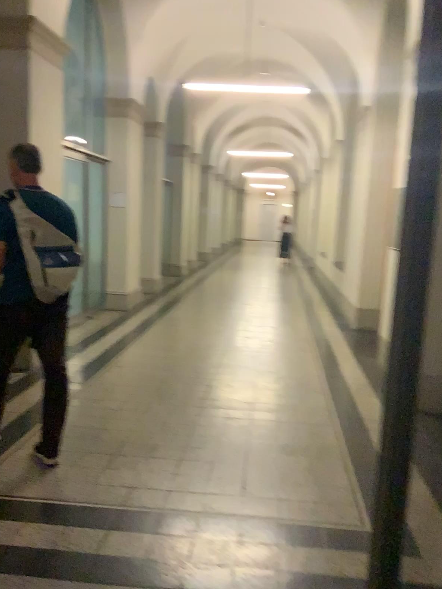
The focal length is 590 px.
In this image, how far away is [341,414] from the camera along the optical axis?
174 inches

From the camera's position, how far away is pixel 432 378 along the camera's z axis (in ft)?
15.3

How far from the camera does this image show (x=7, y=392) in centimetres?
455

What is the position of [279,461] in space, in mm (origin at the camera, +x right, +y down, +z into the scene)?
(354, 1006, 3539)

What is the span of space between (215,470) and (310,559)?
944 mm

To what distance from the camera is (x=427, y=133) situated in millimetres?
1521

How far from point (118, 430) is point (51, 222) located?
1460 mm

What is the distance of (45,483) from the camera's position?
312 cm

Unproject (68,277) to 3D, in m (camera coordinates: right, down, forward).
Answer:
(-0.89, -0.10, 3.45)

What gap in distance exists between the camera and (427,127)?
59.9 inches

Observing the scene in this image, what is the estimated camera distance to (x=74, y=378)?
16.2 feet

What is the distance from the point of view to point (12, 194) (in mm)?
3320

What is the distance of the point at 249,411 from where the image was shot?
4.41 metres

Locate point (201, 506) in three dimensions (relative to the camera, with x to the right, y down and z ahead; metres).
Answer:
(-0.10, 1.07, 2.97)

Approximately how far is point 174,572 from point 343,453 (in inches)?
63.7

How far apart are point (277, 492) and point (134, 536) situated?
84 cm
